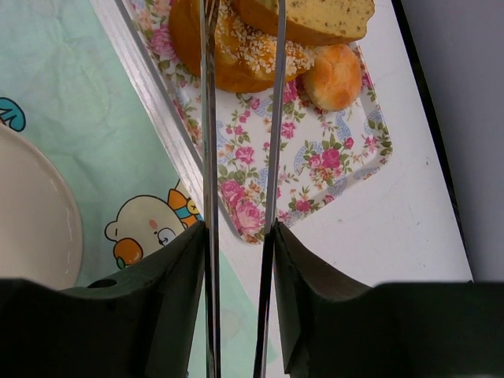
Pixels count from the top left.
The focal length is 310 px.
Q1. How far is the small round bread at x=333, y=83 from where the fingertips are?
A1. About 21.3cm straight-line.

